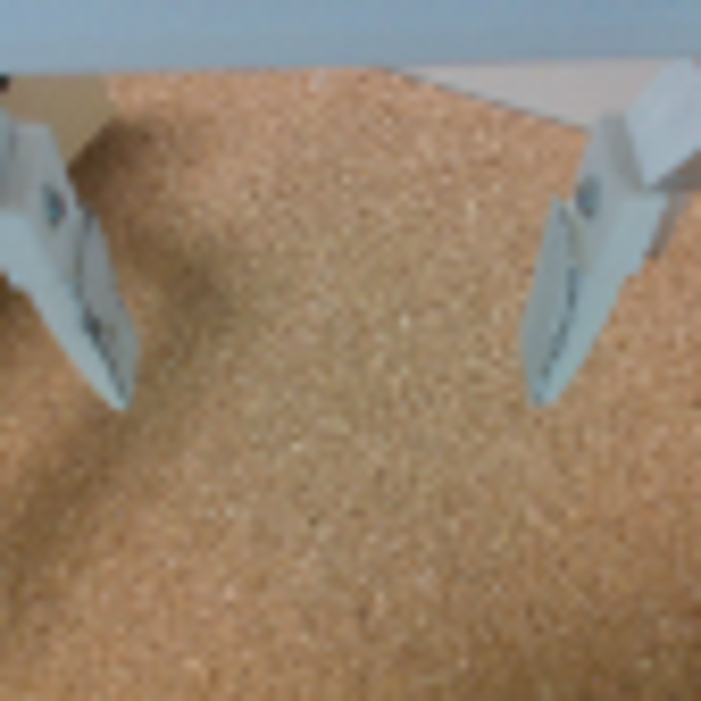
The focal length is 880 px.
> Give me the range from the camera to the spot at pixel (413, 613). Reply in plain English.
It's 12.9 inches away.
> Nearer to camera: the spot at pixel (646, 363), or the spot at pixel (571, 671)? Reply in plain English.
The spot at pixel (571, 671), it seems.
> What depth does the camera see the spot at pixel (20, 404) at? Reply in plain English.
The spot at pixel (20, 404) sits about 15.2 inches away.
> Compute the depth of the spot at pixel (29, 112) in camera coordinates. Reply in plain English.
Somewhere near 15.5 inches.
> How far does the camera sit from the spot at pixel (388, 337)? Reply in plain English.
15.2 inches or so.
